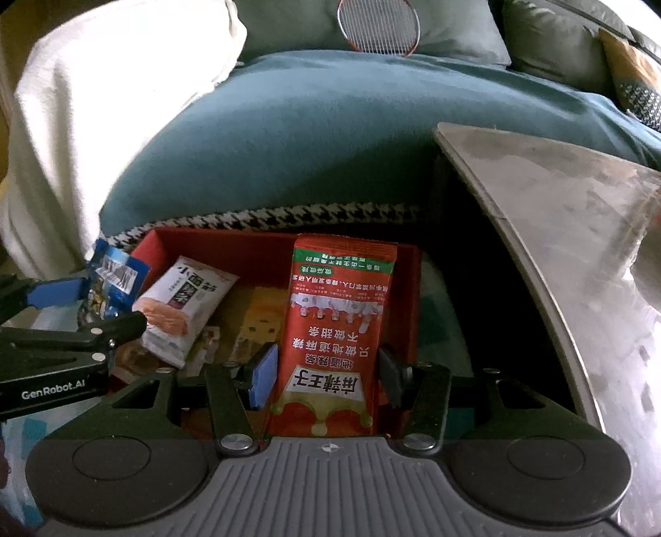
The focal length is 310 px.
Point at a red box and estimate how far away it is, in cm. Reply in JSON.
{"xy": [215, 244], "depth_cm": 28.7}
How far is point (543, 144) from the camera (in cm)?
22.6
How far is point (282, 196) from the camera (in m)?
0.280
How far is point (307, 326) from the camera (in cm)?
13.6
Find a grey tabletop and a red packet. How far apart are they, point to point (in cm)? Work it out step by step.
Grey tabletop: at (574, 248), depth ≈ 13.4 cm
Red packet: at (337, 351), depth ≈ 13.3 cm
Gap in the image plane ≈ 14.5 cm
Depth gap = 13.4 - 13.3 = 0.1 cm
Distance = √(gap in the image plane² + depth gap²) = √(14.5² + 0.1²) = 14.5 cm
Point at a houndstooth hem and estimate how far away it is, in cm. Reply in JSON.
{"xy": [265, 217], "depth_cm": 28.8}
